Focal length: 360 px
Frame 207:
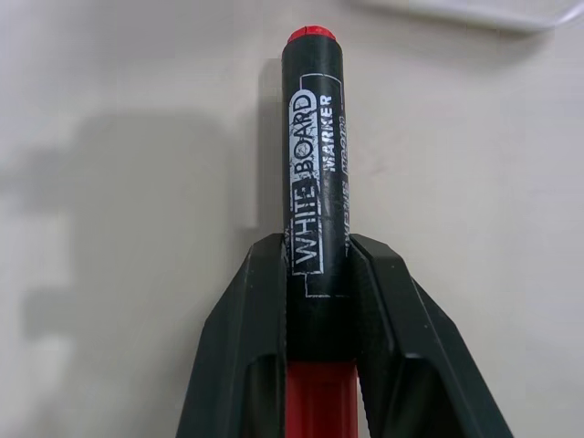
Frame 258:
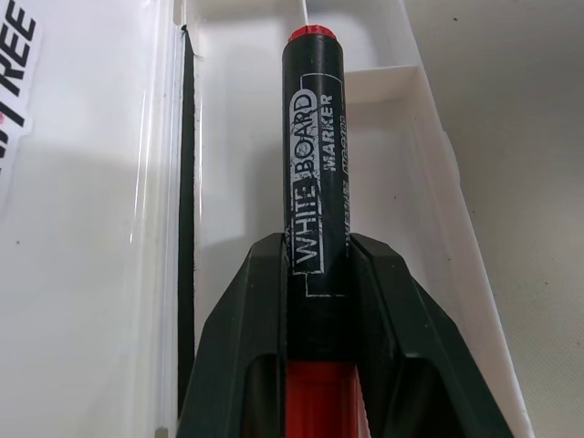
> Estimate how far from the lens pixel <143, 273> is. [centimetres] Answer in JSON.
{"result_cm": 9.6}
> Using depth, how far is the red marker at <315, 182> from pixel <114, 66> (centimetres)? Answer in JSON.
{"result_cm": 7.0}
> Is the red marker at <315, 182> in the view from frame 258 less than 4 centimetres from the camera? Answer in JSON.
{"result": false}
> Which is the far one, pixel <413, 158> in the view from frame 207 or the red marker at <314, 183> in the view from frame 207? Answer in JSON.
{"result": "pixel <413, 158> in the view from frame 207"}
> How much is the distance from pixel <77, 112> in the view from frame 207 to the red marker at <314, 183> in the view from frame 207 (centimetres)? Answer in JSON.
{"result_cm": 8.7}
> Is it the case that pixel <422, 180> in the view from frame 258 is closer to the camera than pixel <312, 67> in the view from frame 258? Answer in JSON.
{"result": false}
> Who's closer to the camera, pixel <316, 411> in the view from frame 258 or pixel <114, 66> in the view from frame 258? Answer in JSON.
{"result": "pixel <316, 411> in the view from frame 258"}
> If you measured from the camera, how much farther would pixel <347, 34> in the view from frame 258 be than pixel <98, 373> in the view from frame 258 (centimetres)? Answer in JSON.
{"result_cm": 6.2}
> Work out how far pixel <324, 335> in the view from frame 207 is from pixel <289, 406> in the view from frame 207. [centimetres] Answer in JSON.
{"result_cm": 1.8}
